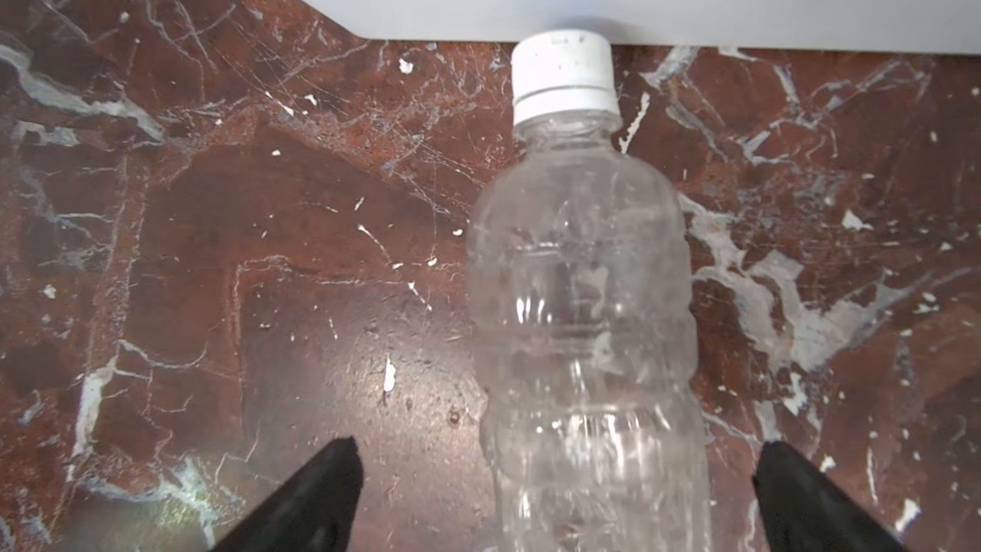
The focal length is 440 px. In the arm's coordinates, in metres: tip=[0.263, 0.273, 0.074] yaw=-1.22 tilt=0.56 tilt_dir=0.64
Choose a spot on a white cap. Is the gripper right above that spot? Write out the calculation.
White cap: at (562, 61)
Spot straight below the gripper: (552, 447)
Offset right in the picture ≈ 0.001 m
Offset up in the picture ≈ 0.088 m
Picture right, in the arm's axes = (cos(yaw), sin(yaw)) = (cos(-1.22), sin(-1.22)) = (0.344, -0.939)
Picture up, in the arm's axes = (-sin(yaw), cos(yaw)) = (0.939, 0.344)
Move = offset right × picture right + offset up × picture up = 0.001 × (0.344, -0.939) + 0.088 × (0.939, 0.344) = (0.083, 0.029) m
Target = tip + move = (0.263, 0.273) + (0.083, 0.029) = (0.346, 0.302) m
Length of the move = √(0.083² + 0.029²) = 0.088 m
Lined up (within 0.02 m)? 0.088 ≥ 0.02, so no
